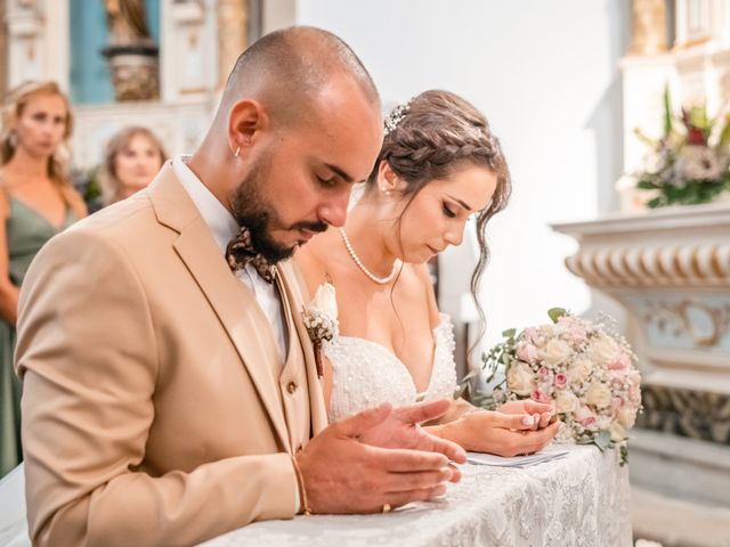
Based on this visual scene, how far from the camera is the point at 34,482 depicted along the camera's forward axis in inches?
50.5

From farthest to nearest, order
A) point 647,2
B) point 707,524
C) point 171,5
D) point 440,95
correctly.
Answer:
point 171,5 > point 647,2 > point 707,524 > point 440,95

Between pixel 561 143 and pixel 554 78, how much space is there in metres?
0.41

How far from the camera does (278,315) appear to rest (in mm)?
1701

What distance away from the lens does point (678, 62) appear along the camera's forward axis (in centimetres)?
504

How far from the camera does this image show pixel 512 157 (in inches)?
215

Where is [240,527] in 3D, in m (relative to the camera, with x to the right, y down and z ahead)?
(-0.19, 0.39, 1.34)

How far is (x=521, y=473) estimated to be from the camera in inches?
70.4

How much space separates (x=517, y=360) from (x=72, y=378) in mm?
1291

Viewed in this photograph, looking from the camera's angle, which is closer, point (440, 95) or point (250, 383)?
point (250, 383)

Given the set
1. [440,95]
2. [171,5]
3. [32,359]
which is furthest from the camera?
[171,5]

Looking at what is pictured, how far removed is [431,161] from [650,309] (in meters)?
2.75

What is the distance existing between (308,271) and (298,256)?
47 millimetres

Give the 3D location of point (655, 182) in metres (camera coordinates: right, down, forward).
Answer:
(1.50, -0.47, 4.51)

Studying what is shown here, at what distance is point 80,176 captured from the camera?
6.97m

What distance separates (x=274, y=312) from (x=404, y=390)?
0.81 m

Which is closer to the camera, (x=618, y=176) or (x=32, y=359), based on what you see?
(x=32, y=359)

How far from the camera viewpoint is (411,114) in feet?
7.98

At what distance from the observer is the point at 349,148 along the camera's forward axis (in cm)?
147

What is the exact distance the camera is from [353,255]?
2.54 m

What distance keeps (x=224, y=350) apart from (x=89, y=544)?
0.35m

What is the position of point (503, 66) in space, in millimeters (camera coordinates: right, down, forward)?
(870, -1300, 5496)

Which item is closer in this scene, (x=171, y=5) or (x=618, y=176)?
(x=618, y=176)
